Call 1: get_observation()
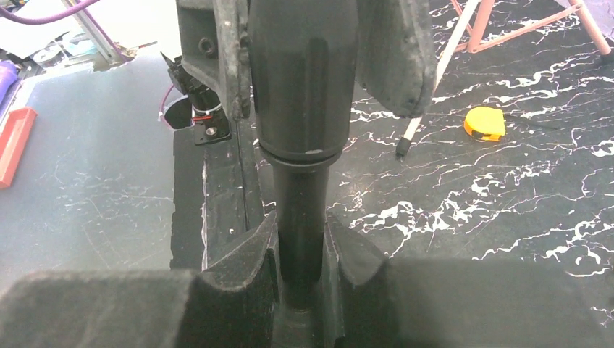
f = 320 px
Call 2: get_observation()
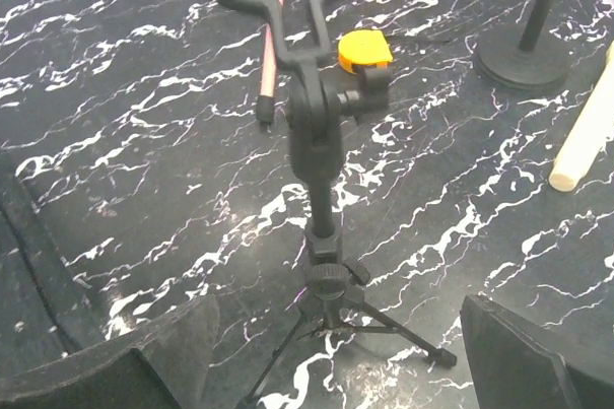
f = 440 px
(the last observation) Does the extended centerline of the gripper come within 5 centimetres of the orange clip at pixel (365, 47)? no
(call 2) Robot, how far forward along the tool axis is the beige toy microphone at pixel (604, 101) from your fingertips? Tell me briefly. 31.4 centimetres forward.
